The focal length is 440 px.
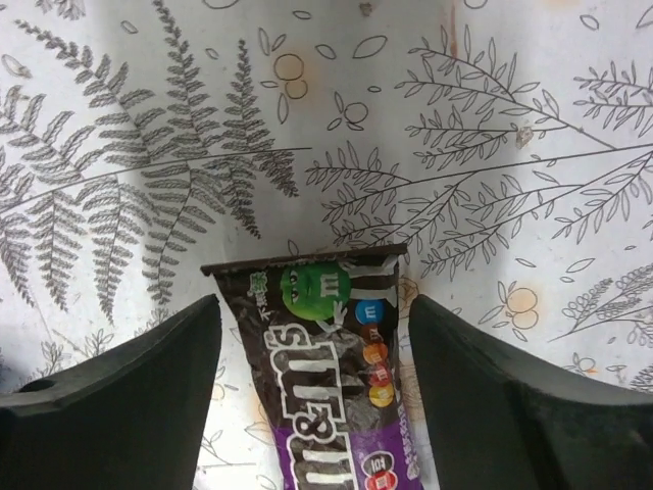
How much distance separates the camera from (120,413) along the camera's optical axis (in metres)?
0.073

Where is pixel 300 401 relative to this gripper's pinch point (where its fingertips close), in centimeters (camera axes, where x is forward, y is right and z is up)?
(0.0, -0.5, -3.3)

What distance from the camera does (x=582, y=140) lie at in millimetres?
136

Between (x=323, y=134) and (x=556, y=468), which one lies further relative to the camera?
(x=323, y=134)

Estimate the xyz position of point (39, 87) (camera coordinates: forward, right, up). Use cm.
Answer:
(13.7, -9.1, 5.0)

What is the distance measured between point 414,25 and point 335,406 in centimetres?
12.1

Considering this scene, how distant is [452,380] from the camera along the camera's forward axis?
0.101 meters

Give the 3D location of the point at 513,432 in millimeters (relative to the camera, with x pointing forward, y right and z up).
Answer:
(70, 30, -30)

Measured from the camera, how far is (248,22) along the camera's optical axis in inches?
5.07

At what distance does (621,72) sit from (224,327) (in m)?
0.151

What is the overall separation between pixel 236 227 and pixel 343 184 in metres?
0.039

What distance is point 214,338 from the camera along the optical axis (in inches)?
5.40

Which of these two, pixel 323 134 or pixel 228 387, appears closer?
pixel 323 134

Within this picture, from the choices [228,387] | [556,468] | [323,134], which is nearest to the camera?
[556,468]

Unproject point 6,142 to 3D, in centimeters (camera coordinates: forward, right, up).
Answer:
(14.3, -10.6, 3.4)

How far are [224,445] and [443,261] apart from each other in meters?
0.116

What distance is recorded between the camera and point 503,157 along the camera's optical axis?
5.46 inches

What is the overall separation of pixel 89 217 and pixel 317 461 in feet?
0.382

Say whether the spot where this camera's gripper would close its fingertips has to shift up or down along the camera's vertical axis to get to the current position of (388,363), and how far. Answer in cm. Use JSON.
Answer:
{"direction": "down", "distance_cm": 1.8}

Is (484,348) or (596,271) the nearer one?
(484,348)

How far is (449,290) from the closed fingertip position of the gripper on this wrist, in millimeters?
47

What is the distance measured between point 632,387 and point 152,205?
185 mm

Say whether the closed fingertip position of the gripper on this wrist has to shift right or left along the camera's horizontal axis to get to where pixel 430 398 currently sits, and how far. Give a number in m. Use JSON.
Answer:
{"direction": "right", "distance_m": 0.033}

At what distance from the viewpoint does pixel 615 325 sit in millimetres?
156

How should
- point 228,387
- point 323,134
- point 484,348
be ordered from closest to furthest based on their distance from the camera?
point 484,348
point 323,134
point 228,387

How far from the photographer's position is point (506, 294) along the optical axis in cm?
15.3

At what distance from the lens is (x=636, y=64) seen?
0.129 m
